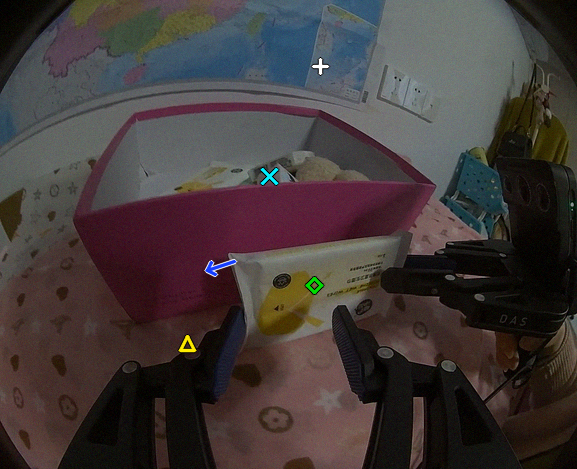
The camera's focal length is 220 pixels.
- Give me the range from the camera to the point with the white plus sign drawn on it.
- 27.4 centimeters
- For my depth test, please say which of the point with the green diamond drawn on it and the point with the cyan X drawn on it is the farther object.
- the point with the cyan X drawn on it
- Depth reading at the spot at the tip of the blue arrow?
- 12.7 centimeters
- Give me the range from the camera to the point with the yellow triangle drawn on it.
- 13.5 centimeters
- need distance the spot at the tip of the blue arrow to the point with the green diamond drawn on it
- 6.4 centimeters
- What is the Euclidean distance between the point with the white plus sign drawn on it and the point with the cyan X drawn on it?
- 29.4 centimeters
